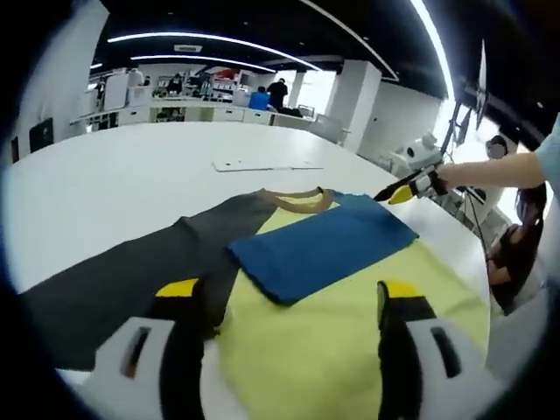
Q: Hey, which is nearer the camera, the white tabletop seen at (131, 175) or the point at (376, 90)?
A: In this photo, of the white tabletop seen at (131, 175) and the point at (376, 90), the one closer to the camera is the white tabletop seen at (131, 175).
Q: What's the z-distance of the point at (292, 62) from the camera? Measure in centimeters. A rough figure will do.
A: In this image, the depth of the point at (292, 62) is roughly 496 cm.
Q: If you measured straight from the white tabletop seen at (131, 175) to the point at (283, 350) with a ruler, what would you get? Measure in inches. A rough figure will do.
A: The actual distance between the white tabletop seen at (131, 175) and the point at (283, 350) is close to 15 in.
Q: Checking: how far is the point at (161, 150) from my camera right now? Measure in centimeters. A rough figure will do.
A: The camera is separated from the point at (161, 150) by 39 cm.
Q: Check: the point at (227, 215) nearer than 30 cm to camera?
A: yes
